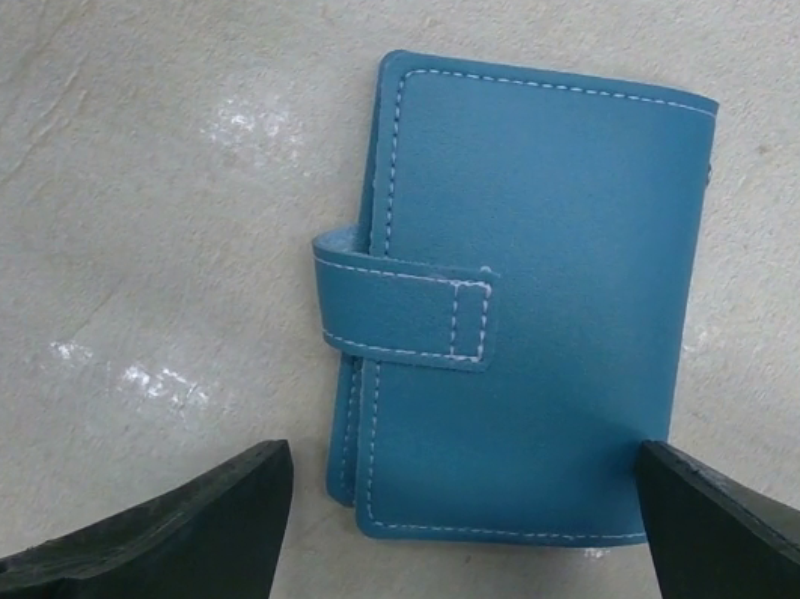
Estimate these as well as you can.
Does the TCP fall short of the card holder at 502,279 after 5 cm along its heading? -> no
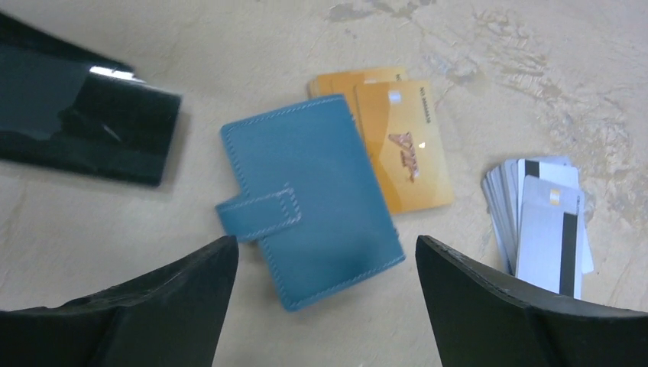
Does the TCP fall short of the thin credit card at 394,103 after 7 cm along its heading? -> yes
